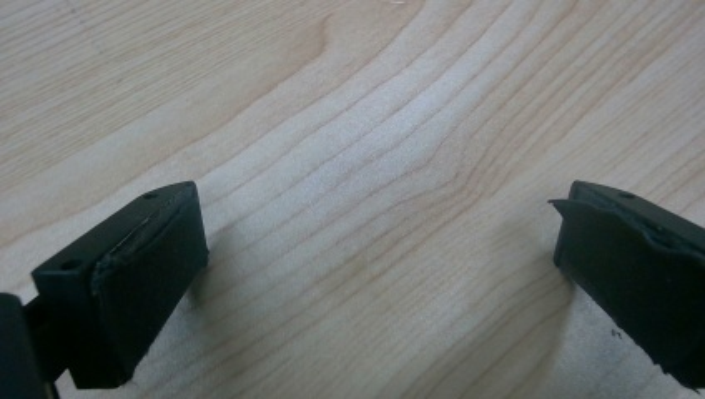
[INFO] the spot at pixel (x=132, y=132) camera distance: 0.111 m.
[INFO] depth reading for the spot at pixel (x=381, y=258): 0.098 m.
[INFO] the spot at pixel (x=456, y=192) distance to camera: 0.105 m.
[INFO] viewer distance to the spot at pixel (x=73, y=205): 0.102 m.
